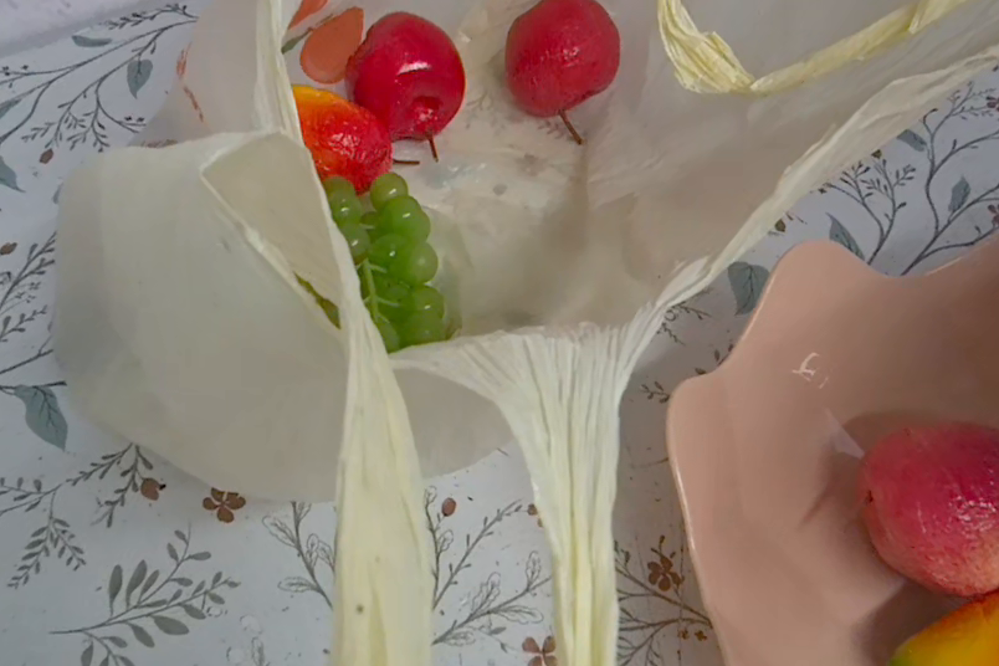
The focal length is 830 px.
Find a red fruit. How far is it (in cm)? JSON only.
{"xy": [559, 41], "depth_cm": 41.6}
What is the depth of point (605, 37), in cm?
41.7
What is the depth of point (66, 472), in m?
0.34
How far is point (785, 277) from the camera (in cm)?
32.2
